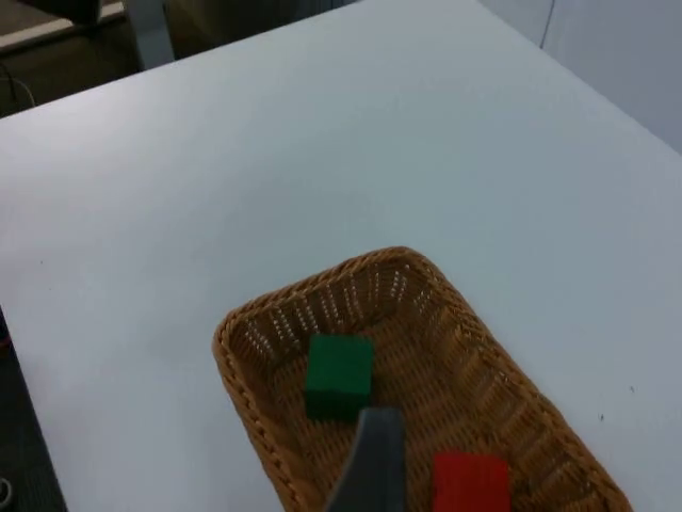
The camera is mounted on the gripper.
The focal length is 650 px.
1. Would you mind estimating how wide the green cube at (339, 360) is, in cm? Reply in plain English.
Approximately 4.7 centimeters.
